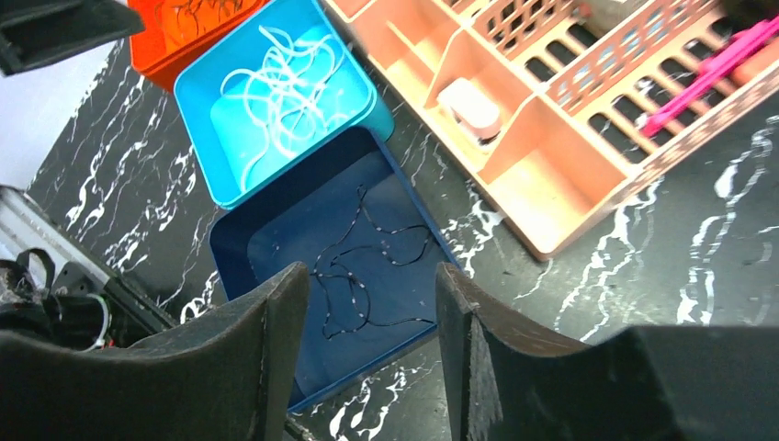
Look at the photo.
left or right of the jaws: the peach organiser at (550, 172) right
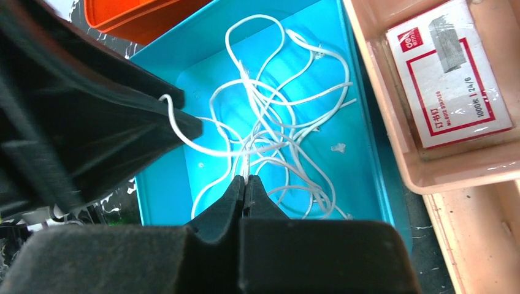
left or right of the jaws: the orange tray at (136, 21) left
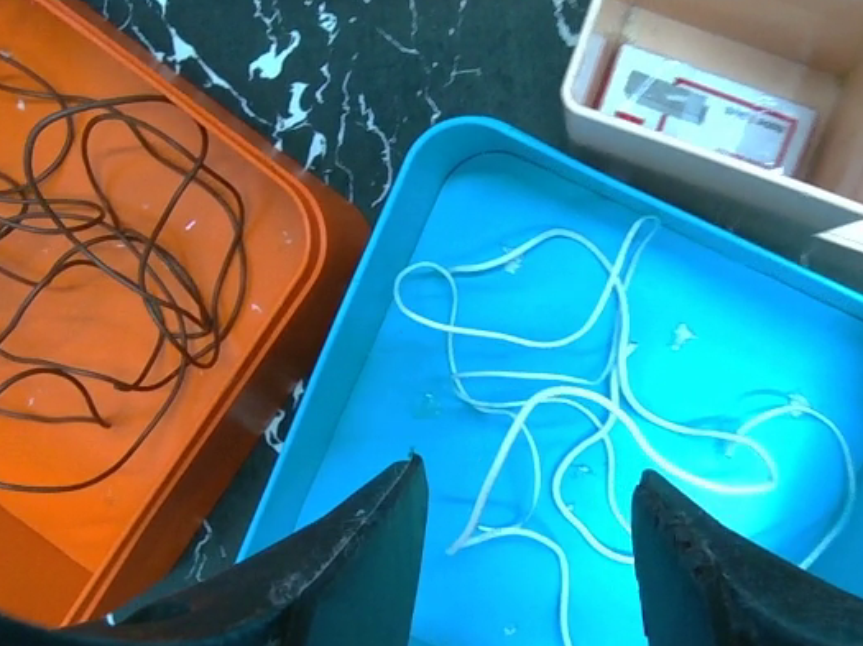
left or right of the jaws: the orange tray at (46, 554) left
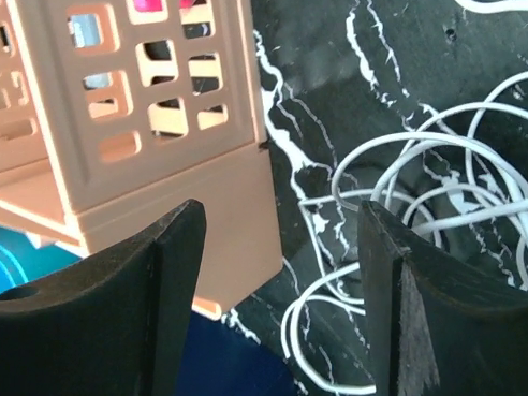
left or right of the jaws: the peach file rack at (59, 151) left
